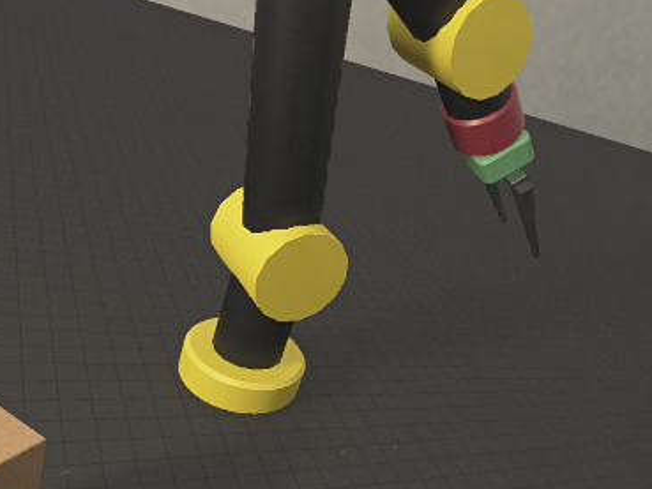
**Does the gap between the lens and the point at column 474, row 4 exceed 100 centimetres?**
no

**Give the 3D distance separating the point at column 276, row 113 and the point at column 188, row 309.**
30.5 centimetres

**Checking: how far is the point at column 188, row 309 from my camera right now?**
74.0 centimetres

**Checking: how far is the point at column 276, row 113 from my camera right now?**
50.9 centimetres

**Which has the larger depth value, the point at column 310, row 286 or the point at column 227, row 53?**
the point at column 227, row 53

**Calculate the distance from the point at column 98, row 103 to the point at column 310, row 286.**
81.6 centimetres

